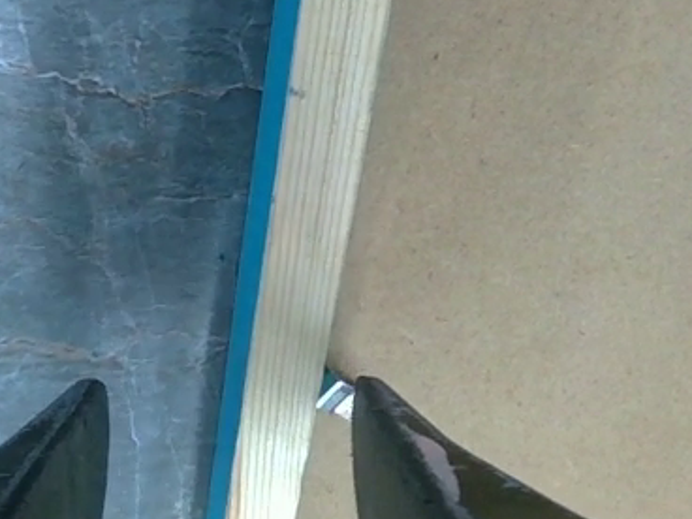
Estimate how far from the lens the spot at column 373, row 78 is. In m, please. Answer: 0.144m
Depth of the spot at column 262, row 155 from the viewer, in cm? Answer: 14.7cm
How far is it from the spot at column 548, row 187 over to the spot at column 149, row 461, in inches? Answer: 4.0in
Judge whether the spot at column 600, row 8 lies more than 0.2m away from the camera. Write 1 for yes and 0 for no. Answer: 0
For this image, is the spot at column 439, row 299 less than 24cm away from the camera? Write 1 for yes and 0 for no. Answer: 1
